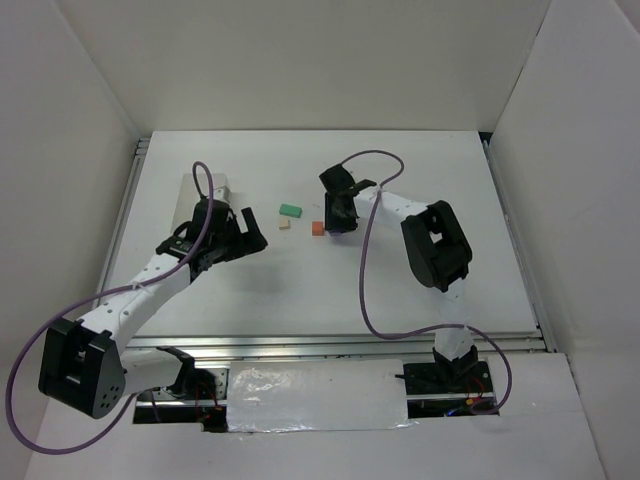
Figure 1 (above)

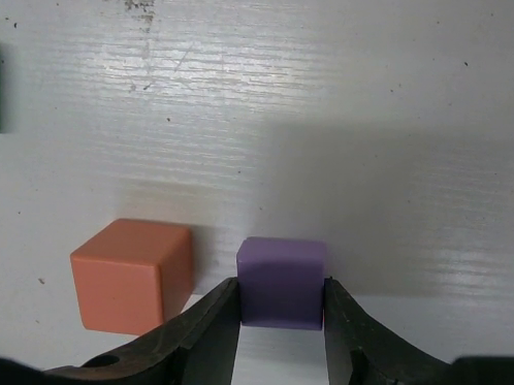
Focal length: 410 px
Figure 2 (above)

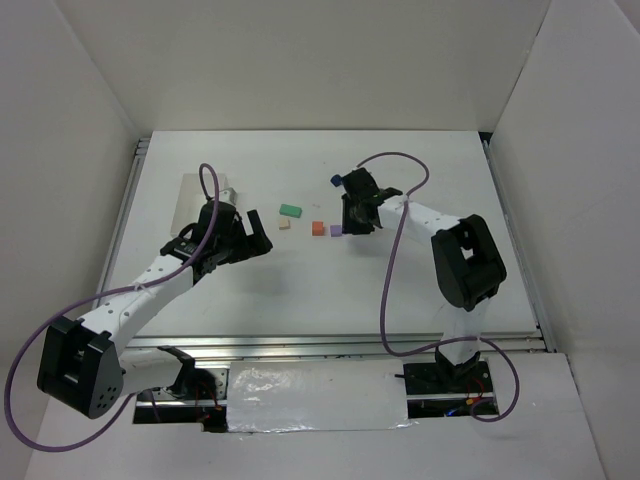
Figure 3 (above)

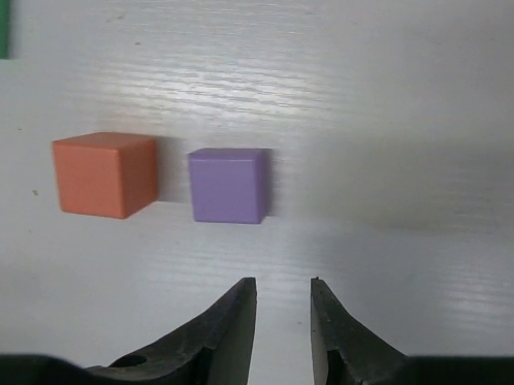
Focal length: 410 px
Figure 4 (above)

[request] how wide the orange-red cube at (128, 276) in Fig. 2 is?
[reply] Around 4.1 cm, I'd say.
